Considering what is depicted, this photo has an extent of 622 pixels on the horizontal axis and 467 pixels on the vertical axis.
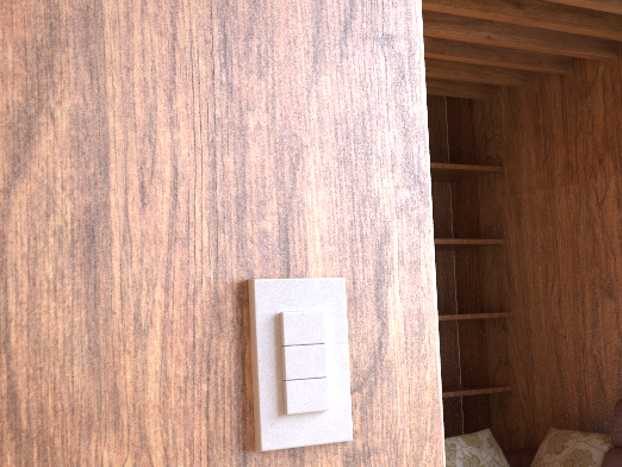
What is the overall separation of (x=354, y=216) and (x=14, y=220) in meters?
0.27

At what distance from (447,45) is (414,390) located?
3.97 metres

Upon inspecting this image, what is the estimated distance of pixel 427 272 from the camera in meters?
0.86

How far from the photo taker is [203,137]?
2.51ft

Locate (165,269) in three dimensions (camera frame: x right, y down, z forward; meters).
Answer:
(-0.10, 0.03, 0.74)

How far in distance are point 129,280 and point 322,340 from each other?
0.16 metres

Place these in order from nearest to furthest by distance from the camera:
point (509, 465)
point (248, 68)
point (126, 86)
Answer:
point (126, 86), point (248, 68), point (509, 465)

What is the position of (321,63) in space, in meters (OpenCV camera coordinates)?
(0.01, -0.13, 0.83)

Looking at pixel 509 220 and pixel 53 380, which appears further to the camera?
pixel 509 220

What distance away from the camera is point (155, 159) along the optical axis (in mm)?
743

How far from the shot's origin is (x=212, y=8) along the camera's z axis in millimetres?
781

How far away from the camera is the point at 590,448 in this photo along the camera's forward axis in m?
4.55

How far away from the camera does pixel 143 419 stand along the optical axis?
719 mm

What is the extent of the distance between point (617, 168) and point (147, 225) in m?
4.38

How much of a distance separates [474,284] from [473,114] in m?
0.91

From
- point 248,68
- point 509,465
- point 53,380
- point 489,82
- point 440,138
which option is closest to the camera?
point 53,380

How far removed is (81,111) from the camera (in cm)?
72

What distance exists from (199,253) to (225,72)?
0.45 ft

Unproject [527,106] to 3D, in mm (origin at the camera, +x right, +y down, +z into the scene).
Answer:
(1091, -639, 5332)

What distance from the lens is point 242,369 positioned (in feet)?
2.50

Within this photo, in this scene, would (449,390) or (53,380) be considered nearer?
(53,380)

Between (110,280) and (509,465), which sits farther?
(509,465)

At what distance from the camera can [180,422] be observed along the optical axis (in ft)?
2.40
